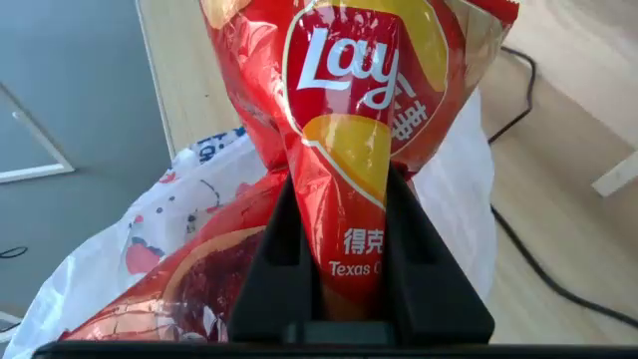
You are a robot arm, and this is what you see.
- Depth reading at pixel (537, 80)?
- 46.8 cm
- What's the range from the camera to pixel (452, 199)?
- 24.8 cm
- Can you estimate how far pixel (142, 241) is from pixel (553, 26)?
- 55.1 cm
